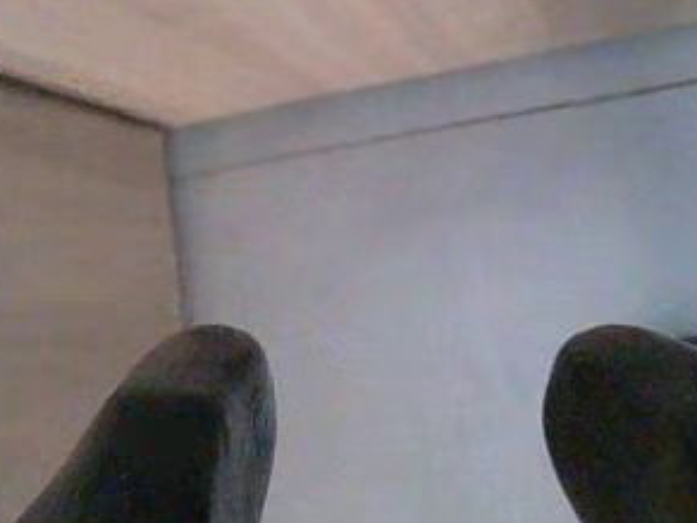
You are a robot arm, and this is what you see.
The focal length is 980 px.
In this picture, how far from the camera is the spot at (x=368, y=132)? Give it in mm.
705mm
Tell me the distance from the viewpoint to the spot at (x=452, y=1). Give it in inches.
19.9in
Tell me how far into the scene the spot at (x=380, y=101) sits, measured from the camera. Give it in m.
0.700m
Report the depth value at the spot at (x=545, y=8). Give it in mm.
545mm
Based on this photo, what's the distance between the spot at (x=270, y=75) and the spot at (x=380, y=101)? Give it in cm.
10.3cm
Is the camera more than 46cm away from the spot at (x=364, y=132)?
Yes
